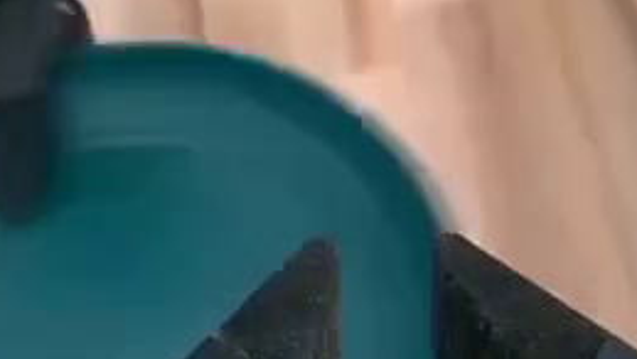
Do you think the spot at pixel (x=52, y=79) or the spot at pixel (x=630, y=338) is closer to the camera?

the spot at pixel (x=52, y=79)

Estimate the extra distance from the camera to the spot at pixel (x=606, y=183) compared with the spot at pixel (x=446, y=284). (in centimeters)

about 23.7 centimeters

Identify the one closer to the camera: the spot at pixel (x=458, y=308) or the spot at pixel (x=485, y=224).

the spot at pixel (x=458, y=308)

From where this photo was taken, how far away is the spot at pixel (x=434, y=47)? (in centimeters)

about 37.0 centimeters

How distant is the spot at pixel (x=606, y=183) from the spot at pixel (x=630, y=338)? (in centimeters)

about 6.3 centimeters

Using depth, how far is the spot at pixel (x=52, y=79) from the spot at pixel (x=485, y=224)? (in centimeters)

about 18.2 centimeters

